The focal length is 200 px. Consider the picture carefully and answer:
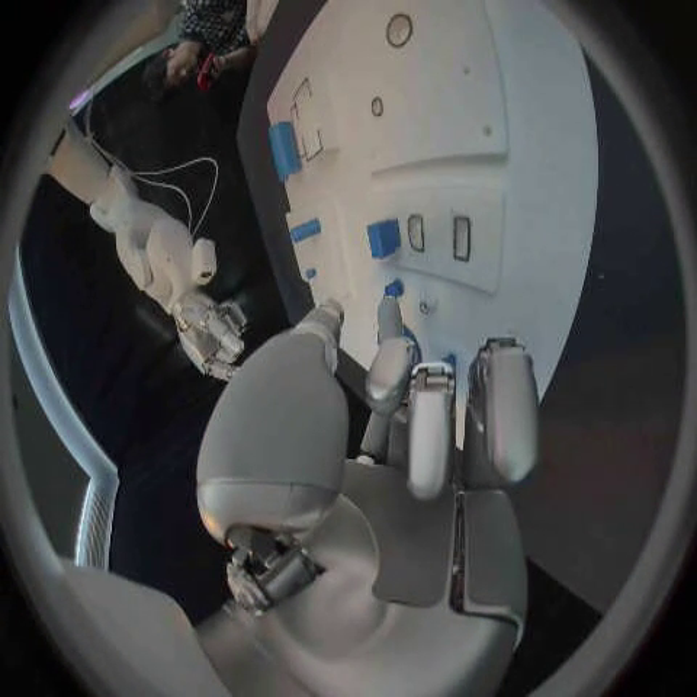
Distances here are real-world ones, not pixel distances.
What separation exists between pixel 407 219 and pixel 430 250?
0.03m

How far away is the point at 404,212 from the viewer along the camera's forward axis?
0.14 metres

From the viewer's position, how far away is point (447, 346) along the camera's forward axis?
16.7cm

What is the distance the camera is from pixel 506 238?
3.44 inches

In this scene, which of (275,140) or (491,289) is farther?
(275,140)

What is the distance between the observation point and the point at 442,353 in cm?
17.7

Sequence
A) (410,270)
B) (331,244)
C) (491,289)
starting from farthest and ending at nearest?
(331,244) > (410,270) > (491,289)

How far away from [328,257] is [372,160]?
5.42 inches

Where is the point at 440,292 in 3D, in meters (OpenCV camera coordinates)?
(0.073, -0.036, 0.147)

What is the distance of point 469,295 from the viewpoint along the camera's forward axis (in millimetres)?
125

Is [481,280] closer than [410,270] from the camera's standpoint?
Yes

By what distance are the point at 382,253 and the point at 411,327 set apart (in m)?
0.08

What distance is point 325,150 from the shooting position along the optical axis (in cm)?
15.4

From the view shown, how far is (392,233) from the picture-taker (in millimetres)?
144

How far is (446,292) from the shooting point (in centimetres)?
14.2

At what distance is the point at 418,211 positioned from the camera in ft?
0.41

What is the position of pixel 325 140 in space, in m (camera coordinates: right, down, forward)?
(-0.023, -0.161, 0.149)

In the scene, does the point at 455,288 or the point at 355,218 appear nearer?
the point at 455,288

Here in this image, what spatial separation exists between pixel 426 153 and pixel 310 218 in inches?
7.33

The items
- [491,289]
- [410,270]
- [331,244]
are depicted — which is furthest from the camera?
[331,244]

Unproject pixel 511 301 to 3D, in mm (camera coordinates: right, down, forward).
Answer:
(103, -24, 99)

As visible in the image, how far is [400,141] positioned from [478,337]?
13.0 centimetres

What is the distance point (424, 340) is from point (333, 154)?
0.18 meters
